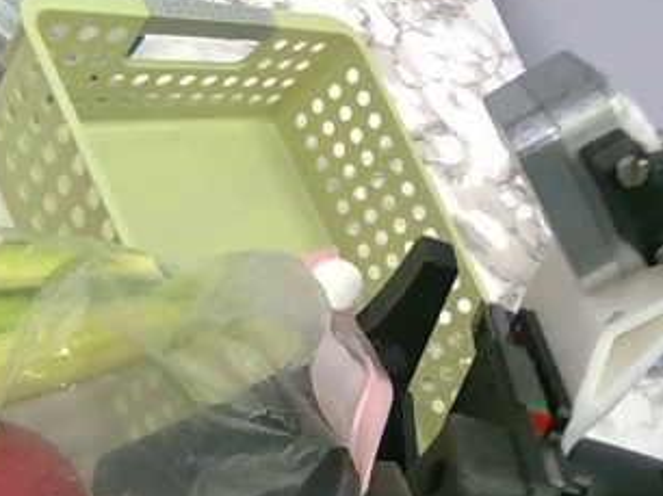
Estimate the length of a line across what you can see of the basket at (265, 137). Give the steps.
True size: about 25.6 cm
Edge pixels: (17, 37), (478, 283)
Apparent size = sqrt((478 - 17)^2 + (283 - 37)^2) = 523 px
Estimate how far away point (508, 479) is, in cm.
15.0
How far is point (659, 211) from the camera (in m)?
0.160
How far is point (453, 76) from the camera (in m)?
0.712
